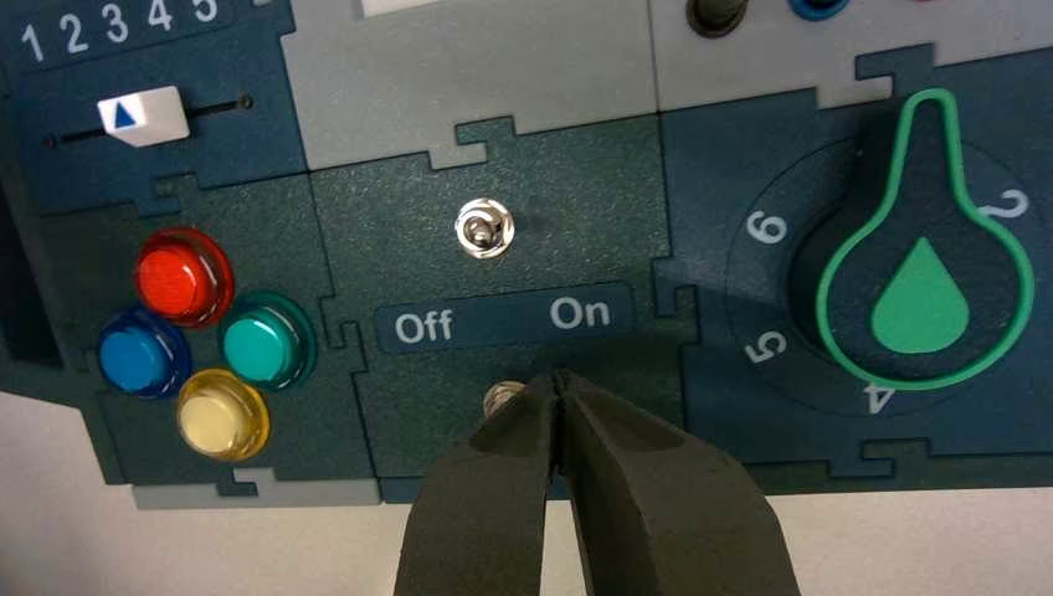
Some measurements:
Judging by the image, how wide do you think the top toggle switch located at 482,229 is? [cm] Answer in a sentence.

The estimated width of the top toggle switch located at 482,229 is 1.7cm.

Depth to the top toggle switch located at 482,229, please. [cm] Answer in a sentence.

The estimated depth of the top toggle switch located at 482,229 from the camera is 14.7cm.

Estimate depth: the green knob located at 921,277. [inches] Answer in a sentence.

The z-distance from the camera to the green knob located at 921,277 is 4.4in.

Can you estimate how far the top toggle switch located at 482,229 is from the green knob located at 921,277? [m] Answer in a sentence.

The 3D distance between the green knob located at 921,277 and the top toggle switch located at 482,229 comes to 0.104m.

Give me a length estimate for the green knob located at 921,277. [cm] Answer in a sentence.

Along its longest axis, the green knob located at 921,277 measures 5.4cm.

